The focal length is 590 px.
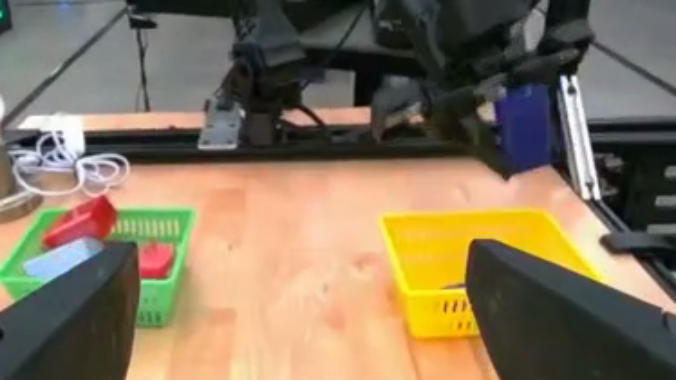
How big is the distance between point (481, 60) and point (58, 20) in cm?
492.6

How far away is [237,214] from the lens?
2.124ft

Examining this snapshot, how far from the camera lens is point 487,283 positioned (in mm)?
105

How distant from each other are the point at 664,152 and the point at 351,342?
1.748 ft

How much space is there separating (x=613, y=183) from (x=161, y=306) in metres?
0.614

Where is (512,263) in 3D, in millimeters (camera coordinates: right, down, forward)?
(27, 11, 98)

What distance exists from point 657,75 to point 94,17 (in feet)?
13.173

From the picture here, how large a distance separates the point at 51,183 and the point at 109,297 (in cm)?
66.4

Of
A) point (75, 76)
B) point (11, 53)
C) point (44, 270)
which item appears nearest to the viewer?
point (44, 270)

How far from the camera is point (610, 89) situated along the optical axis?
10.600 ft

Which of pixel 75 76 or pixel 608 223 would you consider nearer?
pixel 608 223

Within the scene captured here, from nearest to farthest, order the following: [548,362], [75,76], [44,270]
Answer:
[548,362] < [44,270] < [75,76]

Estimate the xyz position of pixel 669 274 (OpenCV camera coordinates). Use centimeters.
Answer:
(30.0, 7.6, 59.3)

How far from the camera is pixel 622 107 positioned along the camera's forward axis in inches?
119.75

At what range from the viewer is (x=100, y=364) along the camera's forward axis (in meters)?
0.082

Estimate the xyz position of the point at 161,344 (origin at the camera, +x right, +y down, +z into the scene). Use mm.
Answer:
(-145, 127, 471)

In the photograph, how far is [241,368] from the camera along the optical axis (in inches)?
17.89

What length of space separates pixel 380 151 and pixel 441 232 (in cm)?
23.4

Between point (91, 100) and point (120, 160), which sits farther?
point (91, 100)

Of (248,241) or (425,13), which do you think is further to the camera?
(248,241)

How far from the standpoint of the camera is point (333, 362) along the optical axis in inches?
18.38

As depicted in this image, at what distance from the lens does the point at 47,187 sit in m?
0.668

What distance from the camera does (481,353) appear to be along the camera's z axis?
48.5 centimetres
